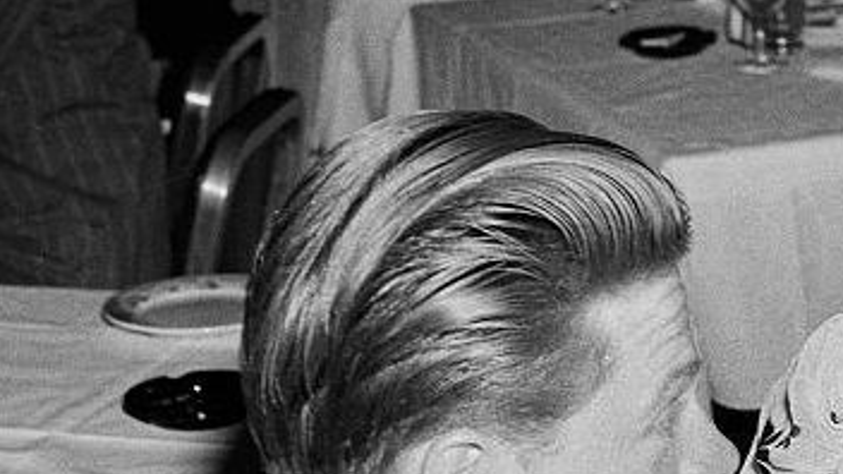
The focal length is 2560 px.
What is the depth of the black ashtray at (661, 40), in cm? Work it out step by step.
Opposite edges: (619, 44), (717, 40)
Physical size ≈ 16.4 cm
Size in pixels = √((717 − 619)² + (44 − 40)²) = 98 px
Depth = focal length × physical size ÷ size in pixels = 2560 × 16.4 ÷ 98 = 428.4 cm
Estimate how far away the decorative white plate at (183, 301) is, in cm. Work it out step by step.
Opposite edges: (101, 313), (246, 299)
Physical size ≈ 16.7 cm
Size in pixels = √((246 − 101)² + (313 − 299)²) = 146 px
Depth = focal length × physical size ÷ size in pixels = 2560 × 16.7 ÷ 146 = 292.8 cm
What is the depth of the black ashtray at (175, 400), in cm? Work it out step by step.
Opposite edges: (121, 409), (243, 396)
Physical size ≈ 12.5 cm
Size in pixels = √((243 − 121)² + (409 − 396)²) = 123 px
Depth = focal length × physical size ÷ size in pixels = 2560 × 12.5 ÷ 123 = 260.2 cm
